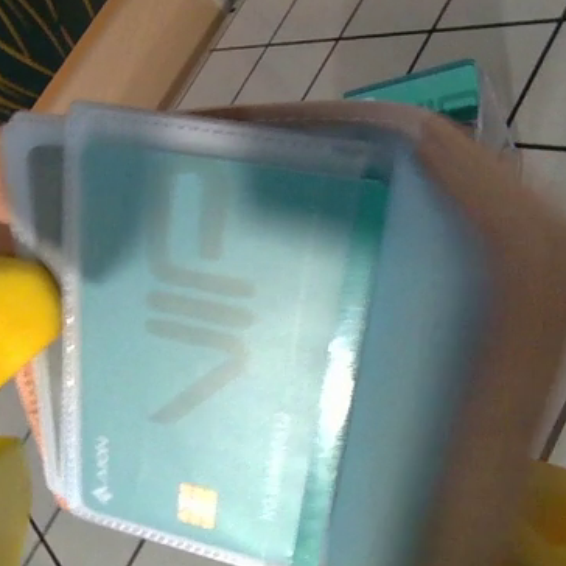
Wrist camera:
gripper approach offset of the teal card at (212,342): 0.025 m
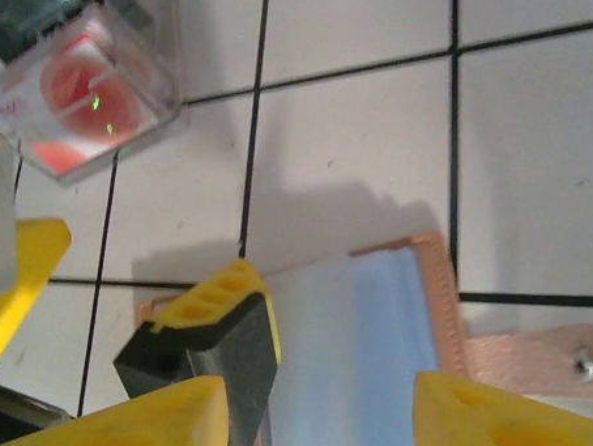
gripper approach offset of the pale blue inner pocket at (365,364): 0.082 m
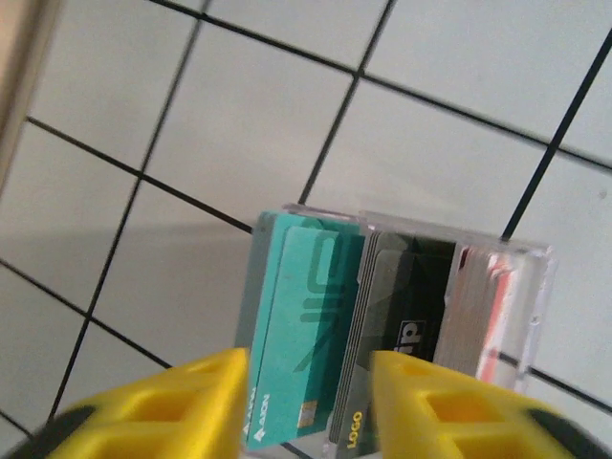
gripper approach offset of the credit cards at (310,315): 0.047 m
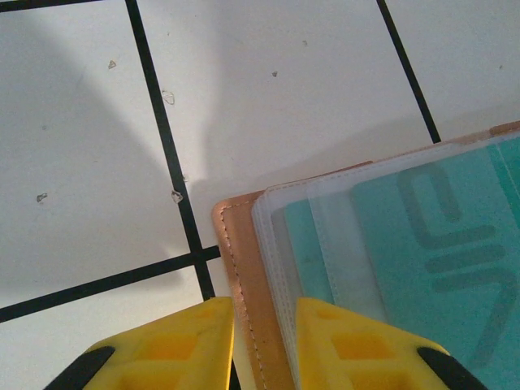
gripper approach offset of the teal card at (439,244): 0.029 m
